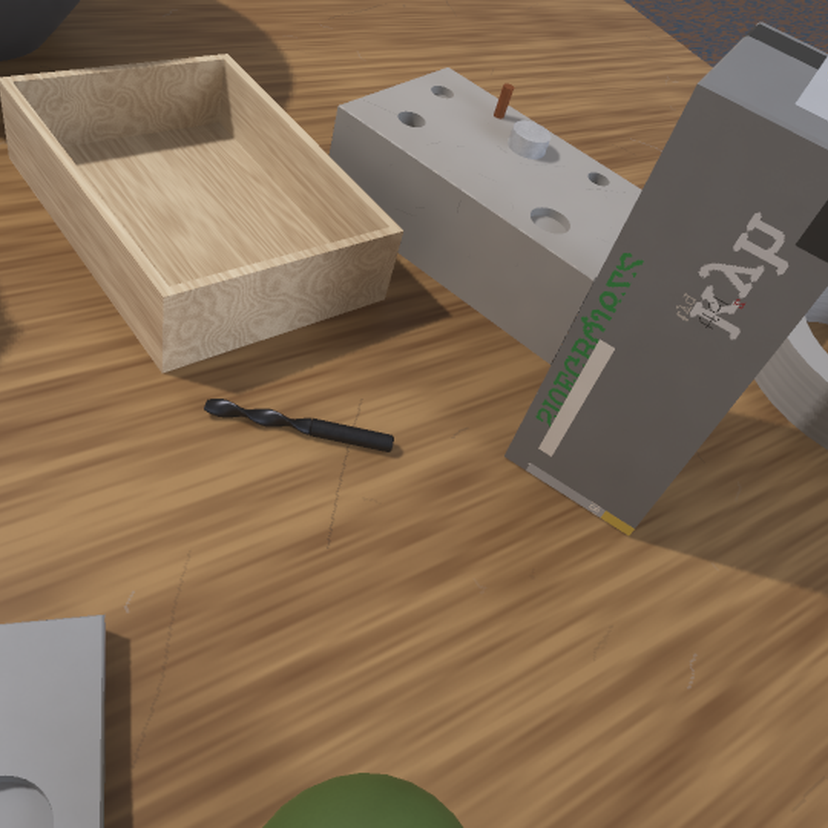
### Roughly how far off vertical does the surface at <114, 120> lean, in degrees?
0

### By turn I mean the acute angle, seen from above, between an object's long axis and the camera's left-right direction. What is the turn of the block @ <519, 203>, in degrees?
40

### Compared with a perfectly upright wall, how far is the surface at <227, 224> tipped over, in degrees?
90

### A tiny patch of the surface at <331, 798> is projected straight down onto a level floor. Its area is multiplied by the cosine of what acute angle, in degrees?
49

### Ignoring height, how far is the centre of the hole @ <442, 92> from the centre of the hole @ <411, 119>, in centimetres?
3.1

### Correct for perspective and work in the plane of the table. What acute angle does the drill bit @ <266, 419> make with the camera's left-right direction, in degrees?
4

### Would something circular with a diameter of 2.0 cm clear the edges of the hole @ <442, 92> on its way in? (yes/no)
No

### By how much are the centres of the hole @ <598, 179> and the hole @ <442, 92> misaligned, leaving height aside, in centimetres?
7.6

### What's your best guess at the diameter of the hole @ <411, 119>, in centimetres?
1.1

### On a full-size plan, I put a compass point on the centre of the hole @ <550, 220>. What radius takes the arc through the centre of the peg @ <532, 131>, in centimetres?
4.8

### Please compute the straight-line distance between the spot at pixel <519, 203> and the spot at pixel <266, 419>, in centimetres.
12.4

